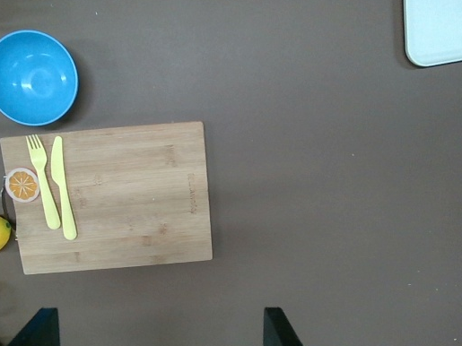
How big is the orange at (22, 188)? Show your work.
Physical span: about 5.6 cm
Edges: (22, 168), (22, 202)
Span in the image = 202 - 168 = 34 px
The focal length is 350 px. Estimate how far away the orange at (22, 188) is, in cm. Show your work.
Distance = focal length * physical span / span in the image = 350 * 5.6 / 34 = 57.6 cm
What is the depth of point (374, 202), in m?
0.61
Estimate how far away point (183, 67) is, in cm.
55.8
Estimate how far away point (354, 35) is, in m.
0.56
